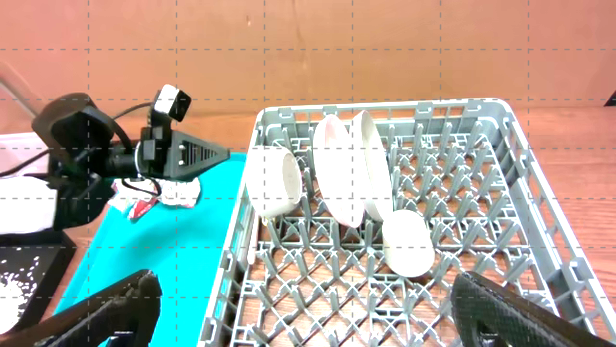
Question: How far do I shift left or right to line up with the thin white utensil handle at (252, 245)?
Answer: Left 9.0cm.

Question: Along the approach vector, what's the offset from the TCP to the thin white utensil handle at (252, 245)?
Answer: 35.3cm.

